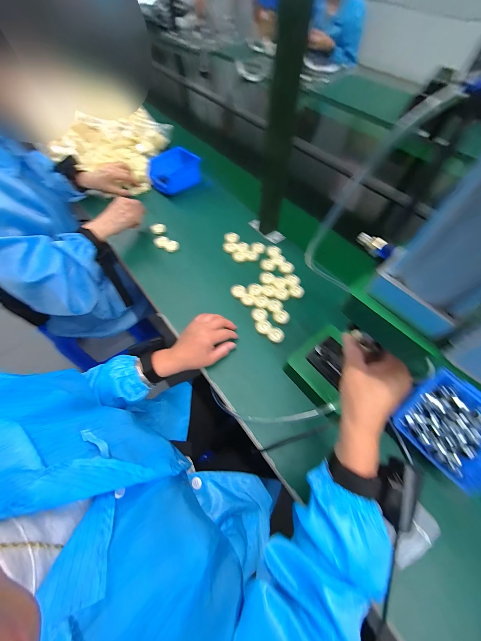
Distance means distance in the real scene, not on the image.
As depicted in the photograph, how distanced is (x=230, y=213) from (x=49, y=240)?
452 mm

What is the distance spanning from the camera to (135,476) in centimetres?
23.1

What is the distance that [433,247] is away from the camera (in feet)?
0.566

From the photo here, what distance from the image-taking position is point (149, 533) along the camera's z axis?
22.7cm

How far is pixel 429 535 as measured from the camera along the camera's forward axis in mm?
320

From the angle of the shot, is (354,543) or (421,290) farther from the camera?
(354,543)

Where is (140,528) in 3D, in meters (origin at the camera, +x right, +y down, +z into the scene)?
(-0.095, 0.197, 0.223)

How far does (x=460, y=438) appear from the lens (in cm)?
37.3

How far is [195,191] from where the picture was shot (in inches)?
29.48

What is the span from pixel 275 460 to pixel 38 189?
2.527 feet

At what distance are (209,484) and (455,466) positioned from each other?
42.1cm

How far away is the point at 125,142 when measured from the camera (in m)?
0.829

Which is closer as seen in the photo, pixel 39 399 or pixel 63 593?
pixel 63 593

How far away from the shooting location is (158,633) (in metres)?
0.167

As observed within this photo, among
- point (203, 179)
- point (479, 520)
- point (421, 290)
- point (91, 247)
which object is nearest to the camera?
point (421, 290)

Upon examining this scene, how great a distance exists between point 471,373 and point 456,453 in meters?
0.298

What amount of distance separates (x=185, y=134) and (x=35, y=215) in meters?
0.638

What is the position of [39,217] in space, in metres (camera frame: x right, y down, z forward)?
(-0.436, -0.223, 0.511)

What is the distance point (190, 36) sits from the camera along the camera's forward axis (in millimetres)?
1714

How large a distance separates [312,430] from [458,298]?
28.9cm

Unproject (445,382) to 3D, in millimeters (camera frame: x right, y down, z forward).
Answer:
(354, 107, 406)

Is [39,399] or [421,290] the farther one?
[39,399]

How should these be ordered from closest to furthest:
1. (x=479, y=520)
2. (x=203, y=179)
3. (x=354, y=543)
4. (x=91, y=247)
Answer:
(x=354, y=543), (x=479, y=520), (x=91, y=247), (x=203, y=179)
